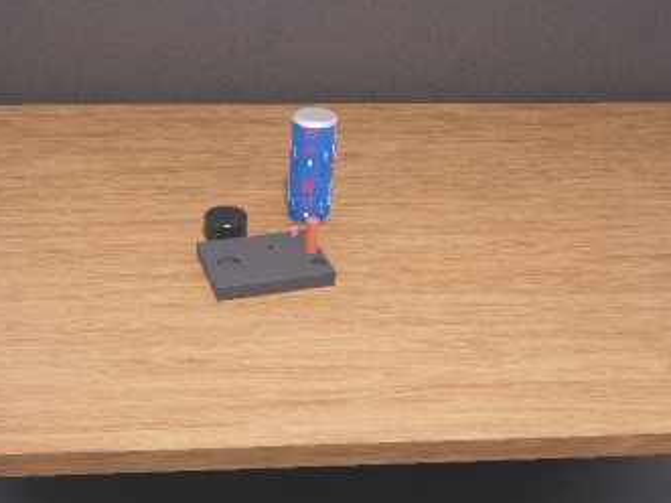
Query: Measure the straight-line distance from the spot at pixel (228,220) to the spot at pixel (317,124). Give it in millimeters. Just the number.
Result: 149
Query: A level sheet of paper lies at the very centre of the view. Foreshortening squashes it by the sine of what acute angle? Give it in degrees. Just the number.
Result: 31
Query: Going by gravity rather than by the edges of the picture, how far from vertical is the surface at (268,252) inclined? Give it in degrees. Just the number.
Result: 90
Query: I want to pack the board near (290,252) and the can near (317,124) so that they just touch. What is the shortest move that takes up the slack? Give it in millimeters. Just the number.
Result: 35
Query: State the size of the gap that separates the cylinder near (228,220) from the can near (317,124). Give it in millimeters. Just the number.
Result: 60
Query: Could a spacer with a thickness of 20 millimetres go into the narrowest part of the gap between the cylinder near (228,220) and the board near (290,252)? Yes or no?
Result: No.
